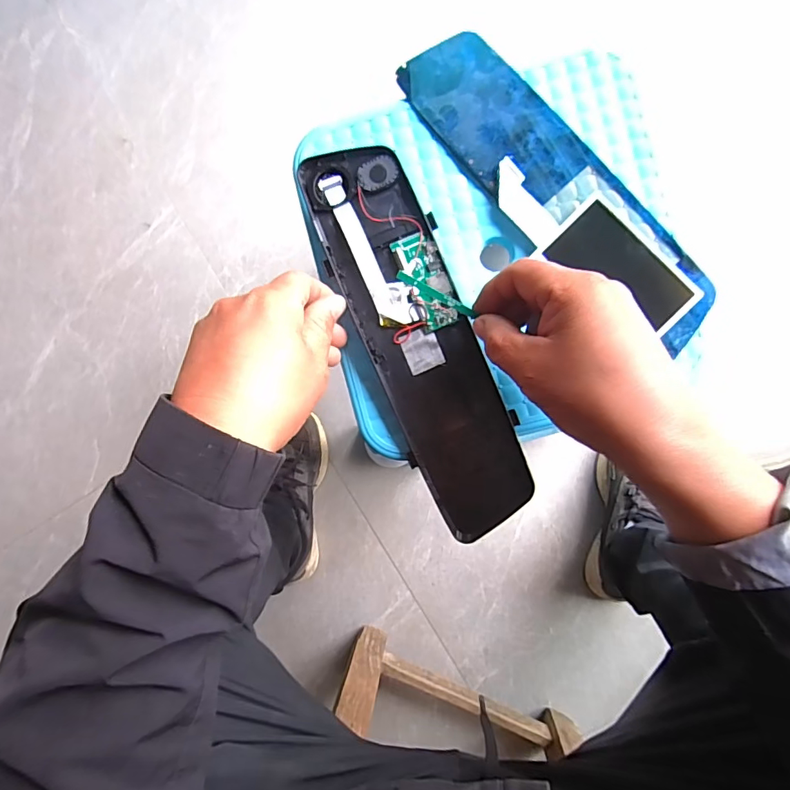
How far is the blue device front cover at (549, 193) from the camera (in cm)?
33.4
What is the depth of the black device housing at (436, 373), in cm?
33.3
